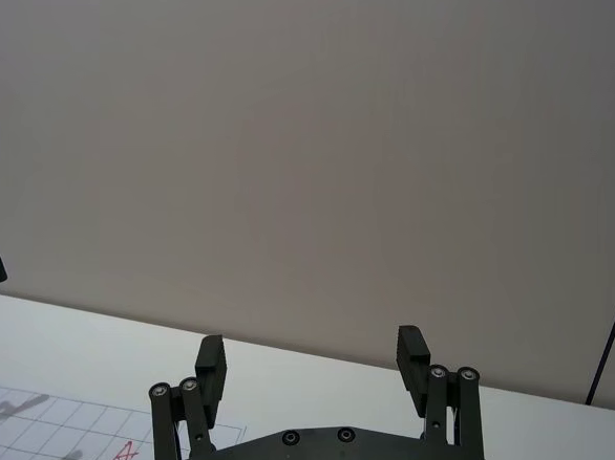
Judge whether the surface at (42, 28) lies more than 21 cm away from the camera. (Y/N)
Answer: Y
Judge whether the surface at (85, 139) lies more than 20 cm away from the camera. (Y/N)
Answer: Y
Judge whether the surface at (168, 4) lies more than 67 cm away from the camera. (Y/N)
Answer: N
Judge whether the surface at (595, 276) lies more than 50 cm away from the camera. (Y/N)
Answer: N
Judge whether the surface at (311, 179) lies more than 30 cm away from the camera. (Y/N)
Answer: Y
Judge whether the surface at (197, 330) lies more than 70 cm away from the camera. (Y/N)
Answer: N
